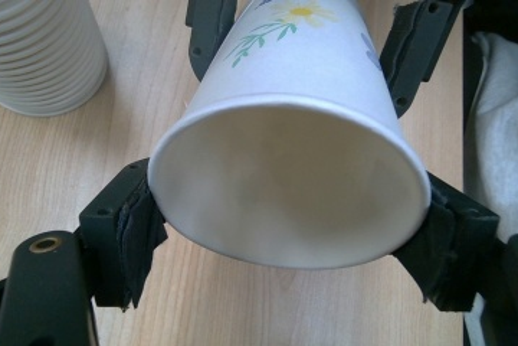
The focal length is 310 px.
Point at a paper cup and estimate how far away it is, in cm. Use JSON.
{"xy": [249, 199], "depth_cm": 9.8}
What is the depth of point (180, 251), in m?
0.182
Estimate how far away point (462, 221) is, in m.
0.069
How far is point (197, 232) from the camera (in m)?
0.092
